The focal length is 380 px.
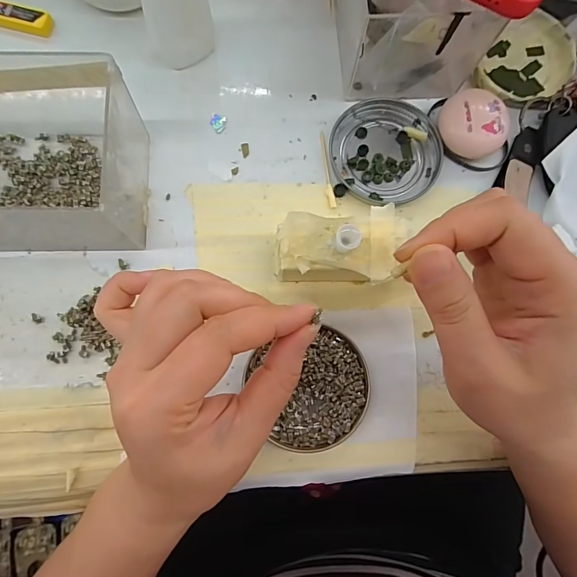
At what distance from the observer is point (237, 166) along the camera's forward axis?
27.6 centimetres

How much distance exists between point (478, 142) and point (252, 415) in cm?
23.7

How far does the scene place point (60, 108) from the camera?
0.28m

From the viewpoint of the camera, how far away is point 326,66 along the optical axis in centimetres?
29.9

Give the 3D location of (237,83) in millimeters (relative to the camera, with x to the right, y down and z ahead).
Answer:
(-38, -151, 290)

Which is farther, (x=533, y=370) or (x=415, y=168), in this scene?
(x=415, y=168)

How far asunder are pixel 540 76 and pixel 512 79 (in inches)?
0.91

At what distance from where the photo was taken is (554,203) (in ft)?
0.87

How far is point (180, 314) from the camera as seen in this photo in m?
0.15

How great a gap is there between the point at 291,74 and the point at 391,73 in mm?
74

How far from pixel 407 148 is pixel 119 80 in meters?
0.19

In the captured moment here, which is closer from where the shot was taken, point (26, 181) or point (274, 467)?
point (274, 467)

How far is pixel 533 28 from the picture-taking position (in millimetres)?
307

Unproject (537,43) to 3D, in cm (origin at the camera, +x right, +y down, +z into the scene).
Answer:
(19.5, -19.1, 30.8)

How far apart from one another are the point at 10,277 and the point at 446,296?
266 millimetres

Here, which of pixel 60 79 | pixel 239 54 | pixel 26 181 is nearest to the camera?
pixel 60 79

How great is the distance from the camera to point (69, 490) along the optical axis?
0.724 ft

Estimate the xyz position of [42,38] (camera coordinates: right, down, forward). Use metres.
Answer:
(-0.179, -0.182, 0.289)

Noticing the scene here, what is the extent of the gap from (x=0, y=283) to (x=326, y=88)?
0.27 meters

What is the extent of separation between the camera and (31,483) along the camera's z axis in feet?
0.73

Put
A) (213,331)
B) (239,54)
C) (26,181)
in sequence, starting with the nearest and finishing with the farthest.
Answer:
(213,331), (26,181), (239,54)

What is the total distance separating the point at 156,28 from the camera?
0.864 ft
